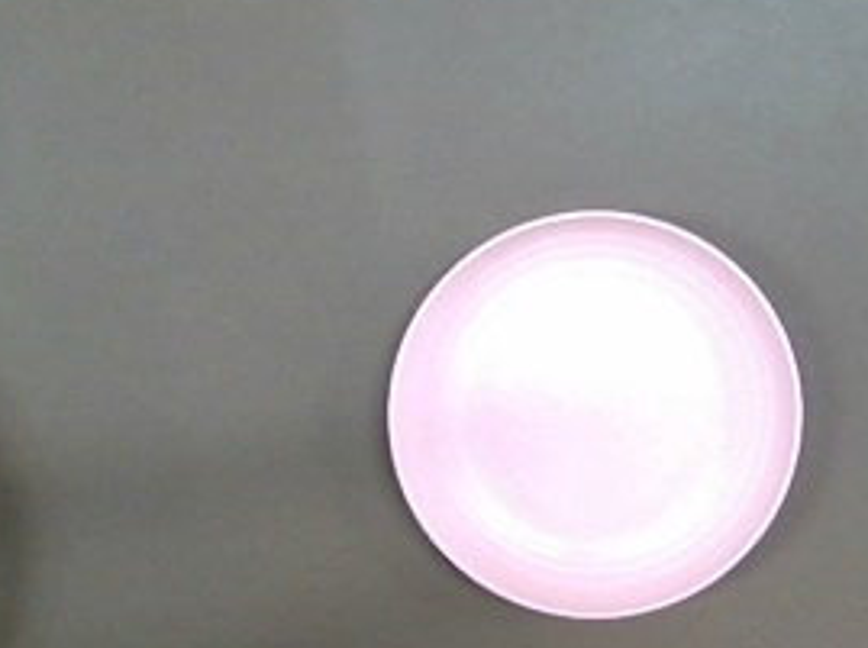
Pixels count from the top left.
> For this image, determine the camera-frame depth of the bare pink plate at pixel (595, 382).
Depth: 61.0 cm.
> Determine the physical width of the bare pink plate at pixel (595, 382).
I'd say 19.7 cm.
